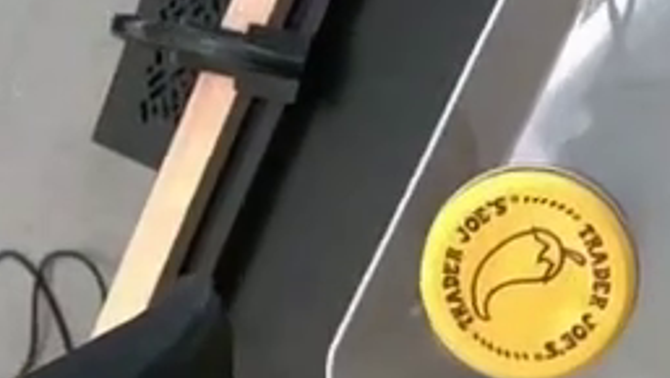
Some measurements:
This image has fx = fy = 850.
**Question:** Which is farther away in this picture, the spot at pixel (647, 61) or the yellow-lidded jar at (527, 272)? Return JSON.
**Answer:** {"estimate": "spot at pixel (647, 61)"}

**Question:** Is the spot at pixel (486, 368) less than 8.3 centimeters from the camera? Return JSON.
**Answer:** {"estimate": false}

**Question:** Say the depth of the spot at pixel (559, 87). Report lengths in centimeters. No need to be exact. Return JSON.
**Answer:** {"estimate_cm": 32}

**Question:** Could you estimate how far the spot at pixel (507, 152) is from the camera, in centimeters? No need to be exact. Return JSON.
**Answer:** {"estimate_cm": 32}

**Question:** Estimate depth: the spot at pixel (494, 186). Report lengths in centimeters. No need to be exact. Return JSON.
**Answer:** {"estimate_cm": 18}

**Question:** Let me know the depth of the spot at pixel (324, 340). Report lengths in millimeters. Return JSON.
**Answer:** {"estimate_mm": 352}

